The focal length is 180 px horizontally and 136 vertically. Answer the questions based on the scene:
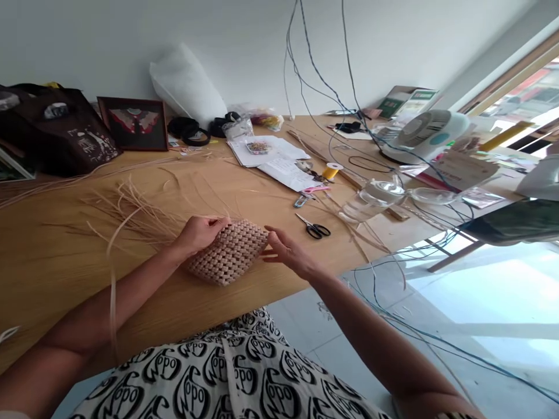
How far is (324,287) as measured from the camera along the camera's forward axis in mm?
308

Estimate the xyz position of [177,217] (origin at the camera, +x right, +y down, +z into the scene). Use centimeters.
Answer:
(-24.1, 2.4, 39.0)

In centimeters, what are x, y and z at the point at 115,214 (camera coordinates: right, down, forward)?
(-40.1, 1.8, 36.3)

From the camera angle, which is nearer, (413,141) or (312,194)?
(312,194)

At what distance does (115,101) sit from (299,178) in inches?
29.99

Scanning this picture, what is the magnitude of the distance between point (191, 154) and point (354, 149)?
857mm

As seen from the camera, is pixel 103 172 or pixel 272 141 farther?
pixel 272 141

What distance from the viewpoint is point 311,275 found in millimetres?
305

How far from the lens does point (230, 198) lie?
1.803ft

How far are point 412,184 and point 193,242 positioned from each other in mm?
990

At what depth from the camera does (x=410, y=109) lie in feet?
6.103

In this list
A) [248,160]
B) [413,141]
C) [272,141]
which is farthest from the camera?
[413,141]

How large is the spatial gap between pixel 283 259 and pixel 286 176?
48.0cm

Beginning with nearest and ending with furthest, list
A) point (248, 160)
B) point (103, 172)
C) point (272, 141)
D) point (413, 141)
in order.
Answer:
point (103, 172) → point (248, 160) → point (272, 141) → point (413, 141)

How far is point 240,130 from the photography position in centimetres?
83.6

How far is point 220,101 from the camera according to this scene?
92.2 cm

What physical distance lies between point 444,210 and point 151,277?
972 mm

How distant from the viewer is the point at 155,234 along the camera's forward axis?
364 mm

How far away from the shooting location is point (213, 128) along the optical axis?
2.772ft

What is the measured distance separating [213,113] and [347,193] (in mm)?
835

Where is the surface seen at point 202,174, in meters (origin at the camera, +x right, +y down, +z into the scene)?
(-0.263, -0.165, 0.588)

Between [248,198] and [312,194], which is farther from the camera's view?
[312,194]

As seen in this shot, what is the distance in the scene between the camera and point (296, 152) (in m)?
0.879
